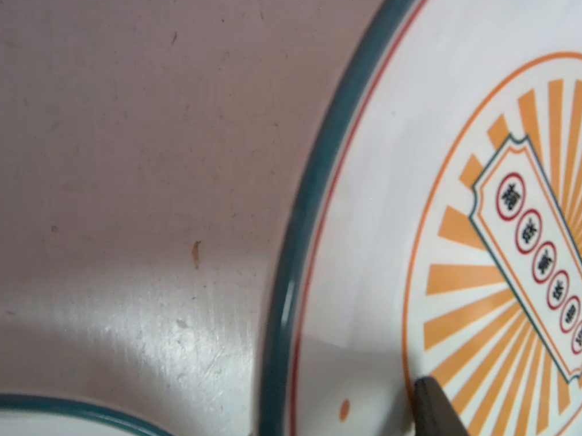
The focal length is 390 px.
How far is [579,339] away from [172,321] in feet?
0.487

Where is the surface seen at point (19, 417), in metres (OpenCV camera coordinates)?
(-0.067, 0.046, 0.116)

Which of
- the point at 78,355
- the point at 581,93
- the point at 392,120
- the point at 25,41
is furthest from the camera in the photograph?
the point at 78,355

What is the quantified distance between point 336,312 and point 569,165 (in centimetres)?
9.2

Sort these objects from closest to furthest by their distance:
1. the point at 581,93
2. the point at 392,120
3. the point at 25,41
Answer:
1. the point at 392,120
2. the point at 581,93
3. the point at 25,41

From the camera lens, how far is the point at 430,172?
7.6cm

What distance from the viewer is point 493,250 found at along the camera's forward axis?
9.8 centimetres

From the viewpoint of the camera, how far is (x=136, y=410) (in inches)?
6.00

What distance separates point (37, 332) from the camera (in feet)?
0.443

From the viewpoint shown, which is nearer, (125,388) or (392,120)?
(392,120)

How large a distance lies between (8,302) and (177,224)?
49 millimetres

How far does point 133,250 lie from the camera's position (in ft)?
0.467

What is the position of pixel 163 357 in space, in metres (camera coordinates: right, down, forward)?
(-0.044, 0.046, 0.153)

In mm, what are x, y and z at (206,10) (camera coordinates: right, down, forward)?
(-29, -69, 137)

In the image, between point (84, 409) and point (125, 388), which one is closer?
point (84, 409)

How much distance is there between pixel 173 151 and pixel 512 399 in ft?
0.443

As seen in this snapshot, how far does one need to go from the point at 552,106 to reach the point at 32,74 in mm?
148

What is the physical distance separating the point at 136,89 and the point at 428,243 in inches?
4.12

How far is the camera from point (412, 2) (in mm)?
56

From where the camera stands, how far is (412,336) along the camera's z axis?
0.085 meters

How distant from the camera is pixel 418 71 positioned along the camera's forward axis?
64 mm

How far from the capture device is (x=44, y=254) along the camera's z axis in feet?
0.432

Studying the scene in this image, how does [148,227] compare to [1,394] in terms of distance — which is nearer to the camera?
[1,394]
